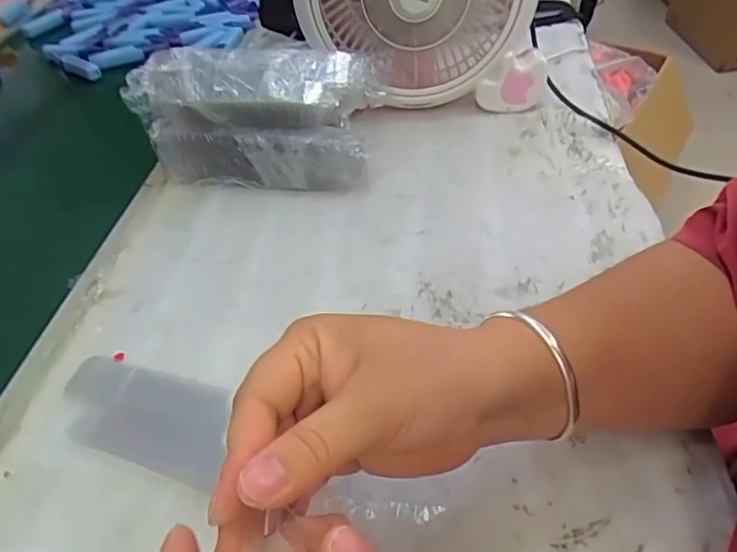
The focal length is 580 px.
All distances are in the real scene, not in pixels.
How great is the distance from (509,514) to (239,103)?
1.209ft

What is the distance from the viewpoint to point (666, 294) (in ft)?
0.967

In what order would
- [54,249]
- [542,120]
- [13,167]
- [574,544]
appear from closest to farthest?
[574,544] → [542,120] → [13,167] → [54,249]

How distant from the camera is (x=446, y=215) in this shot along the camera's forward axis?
0.457m

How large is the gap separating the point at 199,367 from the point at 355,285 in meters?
0.121

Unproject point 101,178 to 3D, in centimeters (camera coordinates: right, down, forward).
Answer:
(-50.1, -18.3, 108.4)

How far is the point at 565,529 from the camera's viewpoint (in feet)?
0.951

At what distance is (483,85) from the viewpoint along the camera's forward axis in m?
0.560

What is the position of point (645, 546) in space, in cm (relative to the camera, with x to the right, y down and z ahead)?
(13.5, 13.2, 28.2)

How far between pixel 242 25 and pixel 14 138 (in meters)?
0.483

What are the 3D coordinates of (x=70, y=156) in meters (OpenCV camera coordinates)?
(-0.540, -0.217, 1.046)

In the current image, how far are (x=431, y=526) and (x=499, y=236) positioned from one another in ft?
0.708

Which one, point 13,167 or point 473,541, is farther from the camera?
point 13,167

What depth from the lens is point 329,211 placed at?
1.594 feet

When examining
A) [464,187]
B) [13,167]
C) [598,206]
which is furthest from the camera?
[13,167]

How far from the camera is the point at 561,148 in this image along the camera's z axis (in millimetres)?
534

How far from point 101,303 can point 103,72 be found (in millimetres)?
462

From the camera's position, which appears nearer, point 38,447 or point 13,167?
point 38,447

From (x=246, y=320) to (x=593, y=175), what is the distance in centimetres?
31.5

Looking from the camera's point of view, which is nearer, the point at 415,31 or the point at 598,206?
the point at 598,206

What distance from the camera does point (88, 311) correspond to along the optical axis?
1.389 feet

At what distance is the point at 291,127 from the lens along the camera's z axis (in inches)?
19.63

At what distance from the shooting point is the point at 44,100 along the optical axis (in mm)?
990
